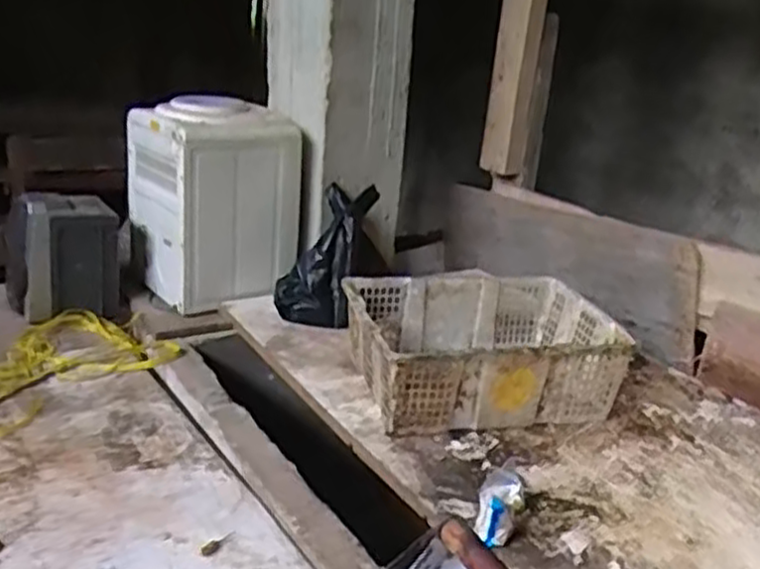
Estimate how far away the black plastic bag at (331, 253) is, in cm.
169.8
